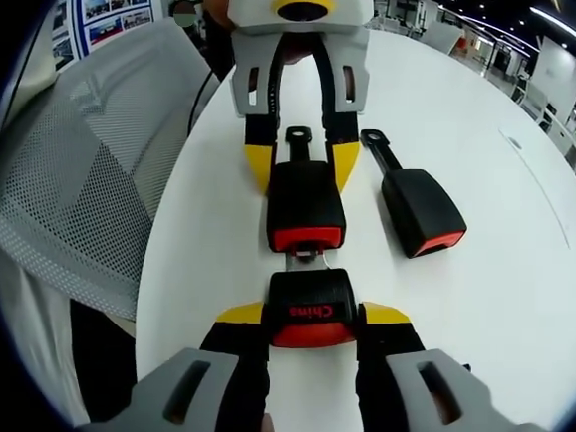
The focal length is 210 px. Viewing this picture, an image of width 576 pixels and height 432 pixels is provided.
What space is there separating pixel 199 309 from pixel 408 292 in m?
0.150

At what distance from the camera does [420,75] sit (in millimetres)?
358

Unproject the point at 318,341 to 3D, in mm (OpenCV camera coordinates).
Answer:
(16, 70, 101)

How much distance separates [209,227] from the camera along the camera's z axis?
0.169 meters

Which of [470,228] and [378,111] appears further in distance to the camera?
[378,111]

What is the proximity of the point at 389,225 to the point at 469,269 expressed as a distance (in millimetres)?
90

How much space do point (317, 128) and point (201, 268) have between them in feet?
0.641

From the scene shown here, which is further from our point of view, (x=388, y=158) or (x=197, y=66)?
(x=197, y=66)

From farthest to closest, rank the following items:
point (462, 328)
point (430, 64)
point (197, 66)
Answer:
1. point (430, 64)
2. point (197, 66)
3. point (462, 328)

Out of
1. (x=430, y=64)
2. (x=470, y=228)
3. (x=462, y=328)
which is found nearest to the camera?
(x=462, y=328)

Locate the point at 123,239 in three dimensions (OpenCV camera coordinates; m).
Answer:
(-0.153, 0.021, 0.150)

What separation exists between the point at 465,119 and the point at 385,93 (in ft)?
0.540

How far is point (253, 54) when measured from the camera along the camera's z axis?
10.6 cm

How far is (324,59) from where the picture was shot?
0.113m

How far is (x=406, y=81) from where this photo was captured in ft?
1.068

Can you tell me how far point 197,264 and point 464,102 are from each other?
565 millimetres

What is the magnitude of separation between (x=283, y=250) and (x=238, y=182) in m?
0.087

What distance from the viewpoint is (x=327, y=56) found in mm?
109

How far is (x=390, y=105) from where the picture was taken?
26.5 centimetres

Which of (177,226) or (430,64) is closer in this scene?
(177,226)

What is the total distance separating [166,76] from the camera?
9.02 inches

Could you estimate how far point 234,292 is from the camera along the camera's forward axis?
138 mm

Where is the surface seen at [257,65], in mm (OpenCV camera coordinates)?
(-22, -98, 111)
